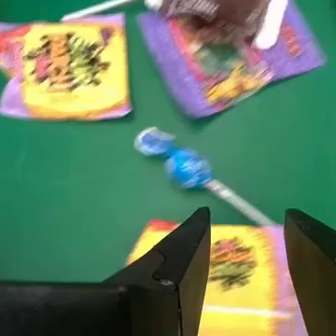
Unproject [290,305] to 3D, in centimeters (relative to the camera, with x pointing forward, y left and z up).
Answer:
(13.3, -5.7, -6.4)

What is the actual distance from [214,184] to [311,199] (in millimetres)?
53

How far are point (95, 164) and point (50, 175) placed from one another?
0.025 meters

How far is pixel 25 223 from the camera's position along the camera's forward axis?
168mm

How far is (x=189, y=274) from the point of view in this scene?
0.215ft

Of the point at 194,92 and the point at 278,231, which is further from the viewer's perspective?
the point at 194,92

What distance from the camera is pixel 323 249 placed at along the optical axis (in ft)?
0.224

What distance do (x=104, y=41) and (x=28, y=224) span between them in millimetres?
112

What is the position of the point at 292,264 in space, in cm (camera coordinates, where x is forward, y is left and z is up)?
(8.9, -3.9, -3.0)

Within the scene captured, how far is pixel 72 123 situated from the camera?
0.594 ft

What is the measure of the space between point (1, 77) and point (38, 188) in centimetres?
7.5

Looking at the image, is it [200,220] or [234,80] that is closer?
[200,220]

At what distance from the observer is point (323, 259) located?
0.224 ft

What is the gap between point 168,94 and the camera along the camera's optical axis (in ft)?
0.588

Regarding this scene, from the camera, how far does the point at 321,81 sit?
6.69 inches

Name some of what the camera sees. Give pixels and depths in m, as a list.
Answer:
- yellow packets [62,69]: 0.173 m

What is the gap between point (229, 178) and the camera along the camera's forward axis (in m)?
0.161

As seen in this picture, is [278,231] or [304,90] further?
[304,90]
